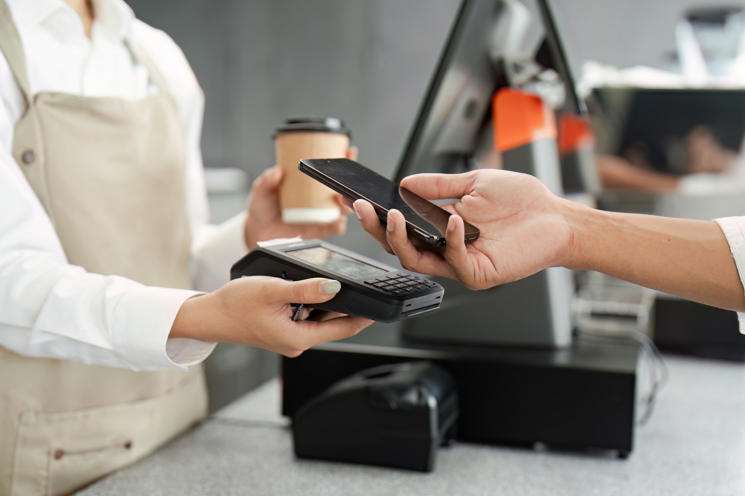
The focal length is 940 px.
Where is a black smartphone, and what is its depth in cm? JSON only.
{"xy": [384, 197], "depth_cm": 78.4}
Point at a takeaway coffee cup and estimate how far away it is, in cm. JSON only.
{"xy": [301, 185], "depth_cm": 95.3}
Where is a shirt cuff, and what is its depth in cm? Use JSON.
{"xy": [154, 330], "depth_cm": 82.6}
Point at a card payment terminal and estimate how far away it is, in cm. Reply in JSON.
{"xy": [352, 275], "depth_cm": 77.8}
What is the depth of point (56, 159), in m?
0.933
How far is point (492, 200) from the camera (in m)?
0.845
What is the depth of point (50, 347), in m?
0.858
